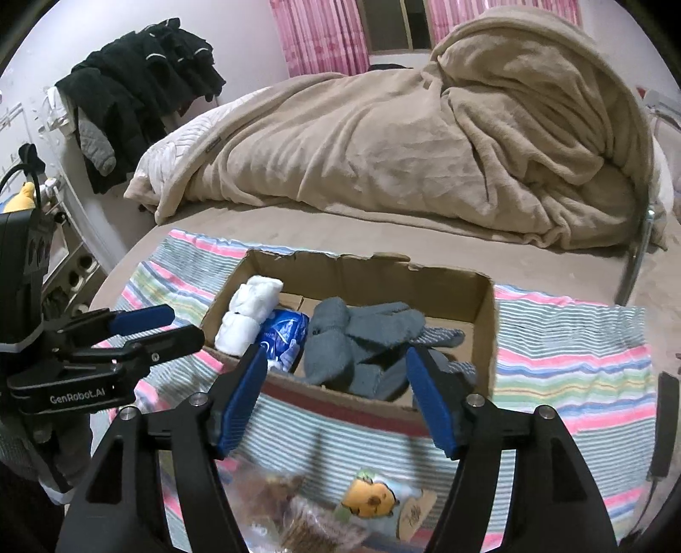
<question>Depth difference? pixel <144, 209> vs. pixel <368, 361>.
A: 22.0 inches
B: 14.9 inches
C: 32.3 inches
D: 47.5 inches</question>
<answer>D: 47.5 inches</answer>
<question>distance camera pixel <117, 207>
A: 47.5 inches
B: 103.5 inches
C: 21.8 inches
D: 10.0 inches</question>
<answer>A: 47.5 inches</answer>
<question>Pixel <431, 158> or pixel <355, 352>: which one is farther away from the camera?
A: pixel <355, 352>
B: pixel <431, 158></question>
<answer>B: pixel <431, 158></answer>
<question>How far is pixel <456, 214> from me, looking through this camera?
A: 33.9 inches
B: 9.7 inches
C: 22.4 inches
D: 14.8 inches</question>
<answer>D: 14.8 inches</answer>
